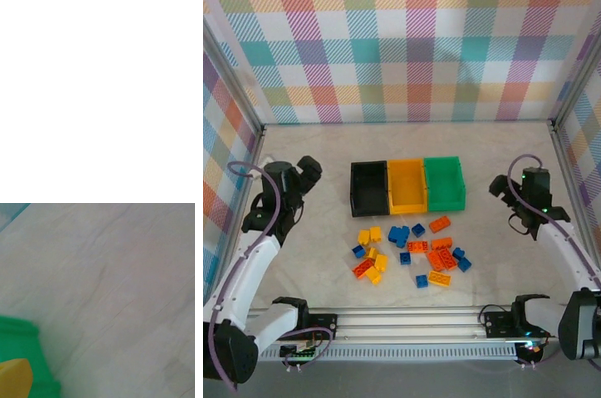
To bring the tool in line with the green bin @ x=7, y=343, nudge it left.
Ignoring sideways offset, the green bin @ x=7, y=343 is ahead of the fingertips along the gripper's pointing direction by 120 mm.
